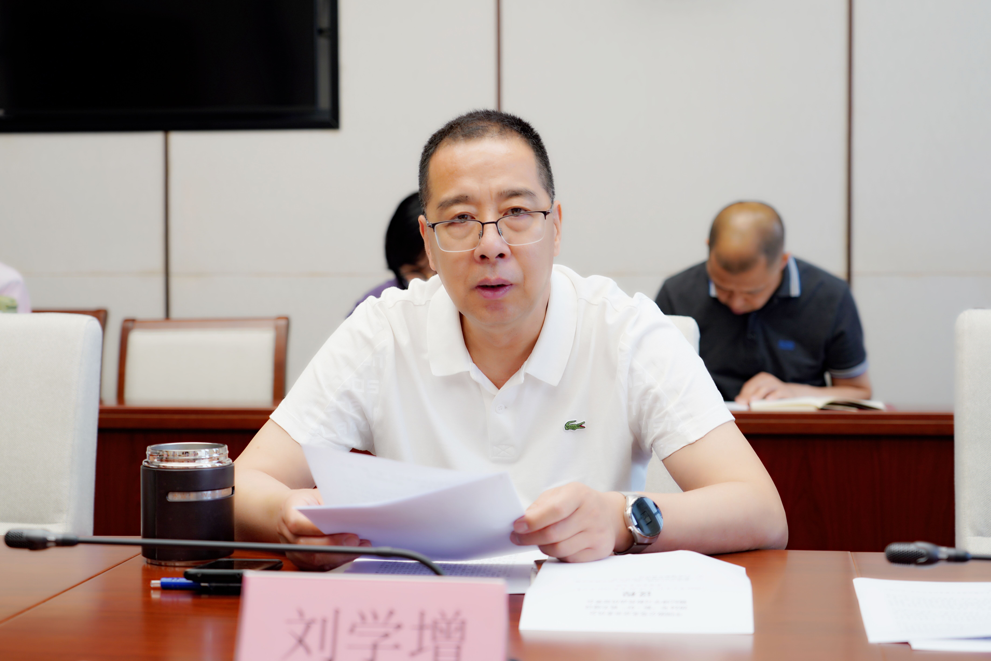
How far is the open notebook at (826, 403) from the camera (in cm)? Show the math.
Endpoints: (749, 403), (884, 404)
Physical span: about 31.1 cm
Span in pixels = sqrt((884 - 749)^2 + (404 - 403)^2) = 135 px
Focal length: about 1620 px
Depth = focal length * physical span / span in pixels = 1620 * 31.1 / 135 = 373.2 cm
